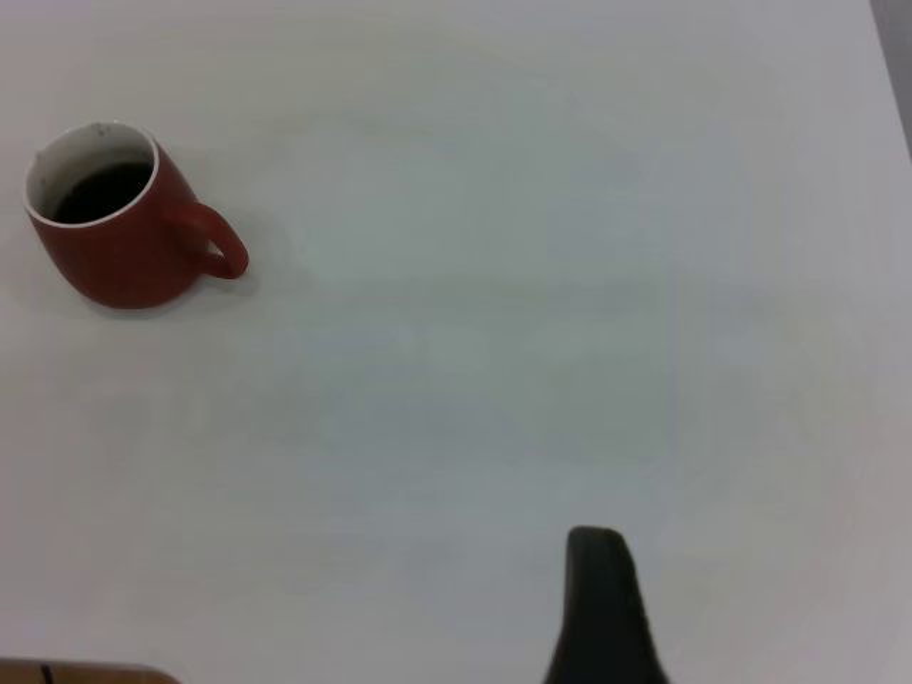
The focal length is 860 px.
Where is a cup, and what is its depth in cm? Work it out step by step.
Location: (121, 241)
Opposite edges: (65, 278), (183, 176)
Size in the image = sqrt((183 - 65)^2 + (278 - 176)^2) = 156 px
Physical size: about 9.8 cm
Distance = focal length * physical size / size in the image = 860 * 9.8 / 156 = 54.0 cm
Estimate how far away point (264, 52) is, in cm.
68.3
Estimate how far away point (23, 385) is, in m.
0.549
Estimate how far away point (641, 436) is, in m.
0.521
